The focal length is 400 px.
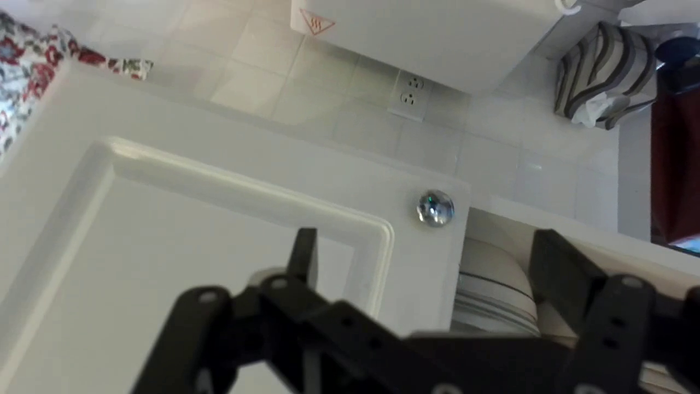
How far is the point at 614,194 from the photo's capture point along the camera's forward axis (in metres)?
0.743

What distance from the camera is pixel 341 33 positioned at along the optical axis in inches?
24.61

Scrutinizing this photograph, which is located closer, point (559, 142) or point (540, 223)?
point (540, 223)

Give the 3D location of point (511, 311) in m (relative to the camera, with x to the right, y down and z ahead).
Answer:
(0.159, 0.114, 0.399)

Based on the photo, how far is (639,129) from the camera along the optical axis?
0.796 meters

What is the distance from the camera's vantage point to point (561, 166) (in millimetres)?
747

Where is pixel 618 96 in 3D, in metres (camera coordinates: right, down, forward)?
(0.460, -0.174, 0.693)

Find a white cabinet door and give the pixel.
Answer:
(229, 235)

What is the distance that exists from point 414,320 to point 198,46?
0.645m

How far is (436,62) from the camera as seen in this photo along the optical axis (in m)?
0.629

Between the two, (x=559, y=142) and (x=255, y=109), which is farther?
(x=559, y=142)

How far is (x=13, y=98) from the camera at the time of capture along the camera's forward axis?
608 mm

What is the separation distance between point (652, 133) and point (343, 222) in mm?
765

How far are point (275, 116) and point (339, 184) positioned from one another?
390 millimetres

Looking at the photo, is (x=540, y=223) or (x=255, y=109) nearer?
(x=540, y=223)

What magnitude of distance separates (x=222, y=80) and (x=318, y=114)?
180 mm

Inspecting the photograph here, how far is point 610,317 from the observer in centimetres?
9.3

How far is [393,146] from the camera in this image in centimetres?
71.4
